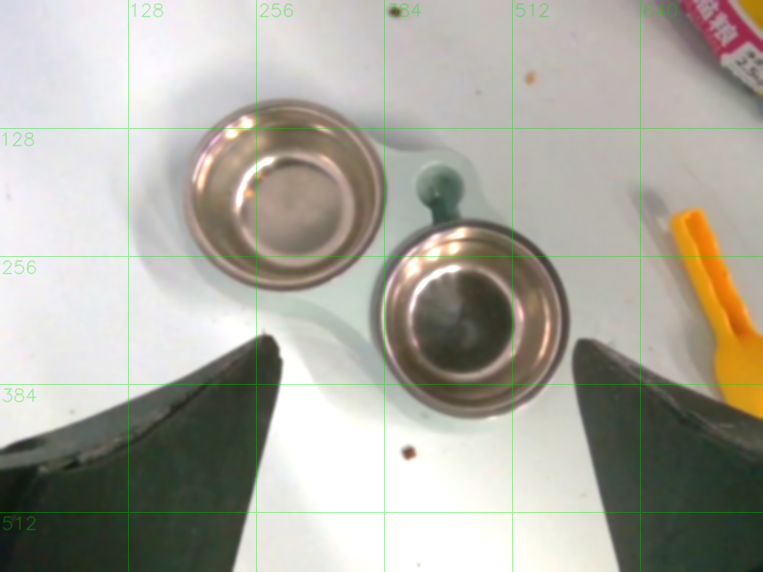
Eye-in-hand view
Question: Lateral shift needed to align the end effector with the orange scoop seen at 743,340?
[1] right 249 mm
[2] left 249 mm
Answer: 1

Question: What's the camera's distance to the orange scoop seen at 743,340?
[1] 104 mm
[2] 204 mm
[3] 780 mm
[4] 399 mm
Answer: 4

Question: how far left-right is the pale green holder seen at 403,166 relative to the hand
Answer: Left 14 mm

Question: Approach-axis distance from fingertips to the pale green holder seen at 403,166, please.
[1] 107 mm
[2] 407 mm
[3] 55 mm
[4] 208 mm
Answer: 4

